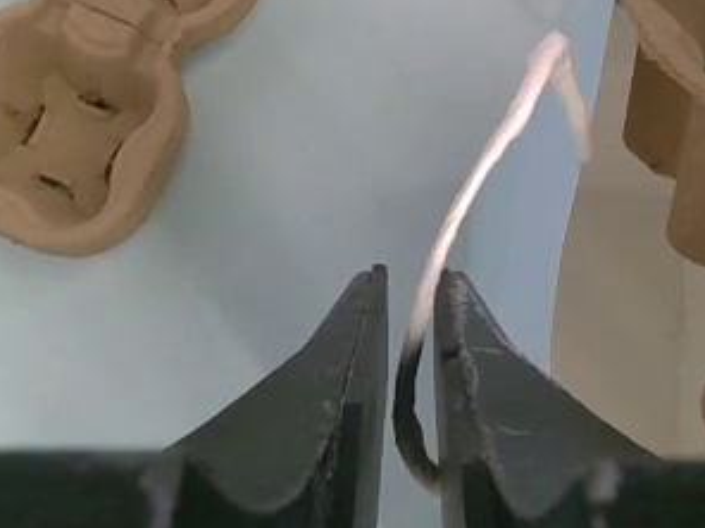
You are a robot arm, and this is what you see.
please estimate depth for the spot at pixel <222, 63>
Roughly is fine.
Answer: 48 cm
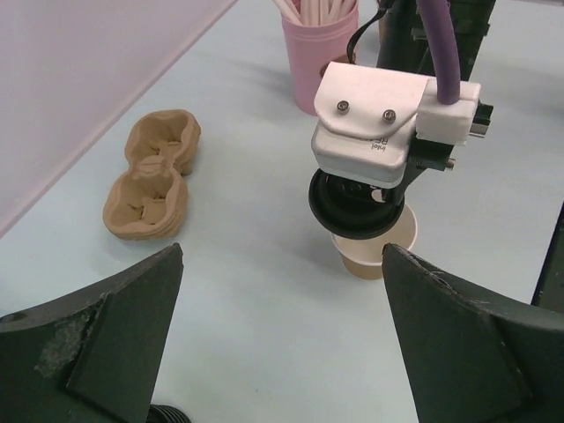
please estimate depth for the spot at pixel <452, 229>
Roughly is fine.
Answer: 43 cm
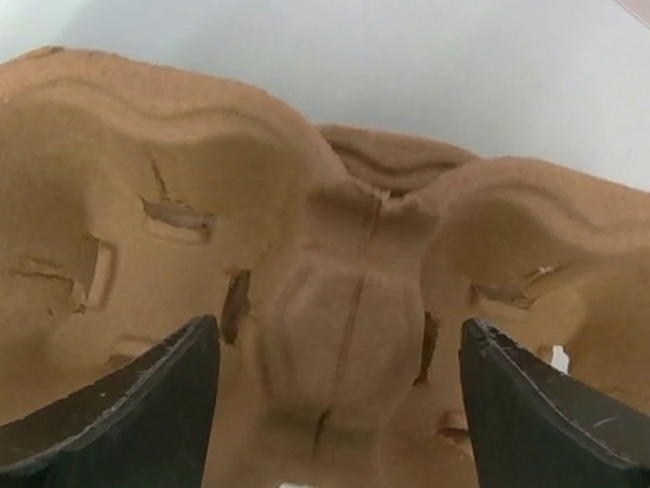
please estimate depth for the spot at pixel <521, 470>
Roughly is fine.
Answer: 10 cm
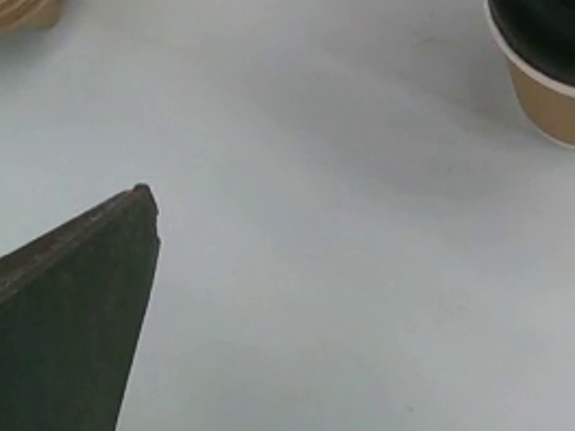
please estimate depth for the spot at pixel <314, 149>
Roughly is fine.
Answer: 39 cm
